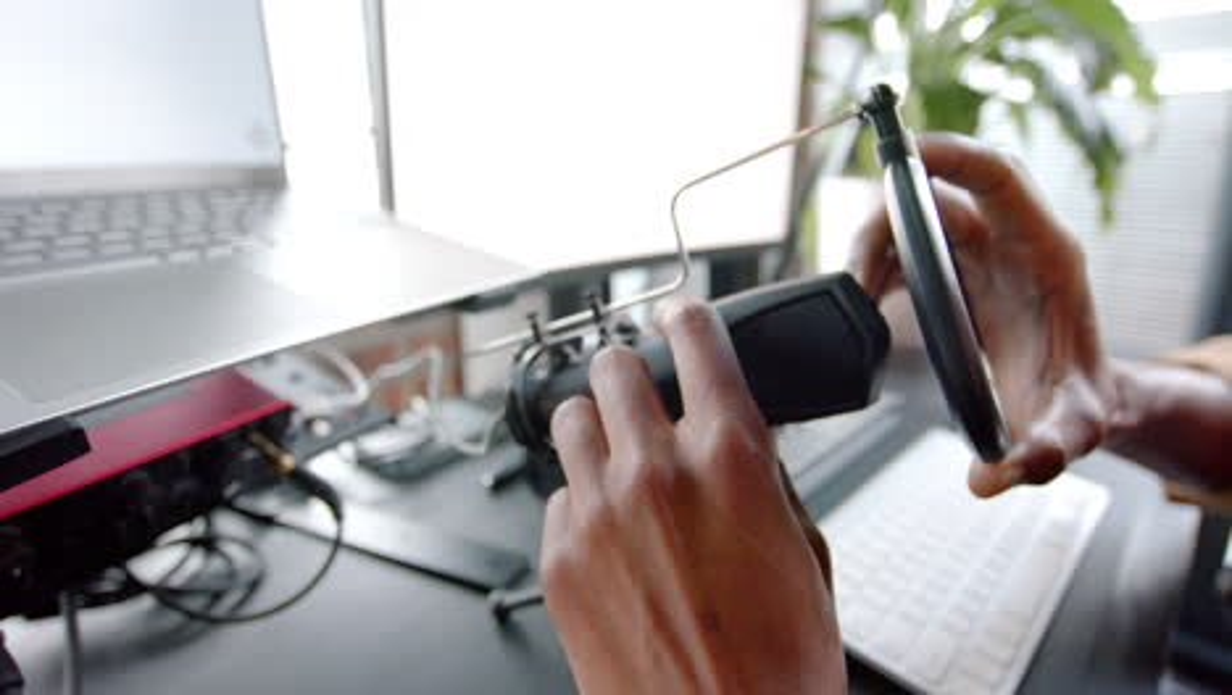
[request] Can you tell how far the plant leaf at (1080, 130) is from the camera (meters)? Reply in plain English.
[reply] The plant leaf at (1080, 130) has a depth from the camera of 0.543 m.
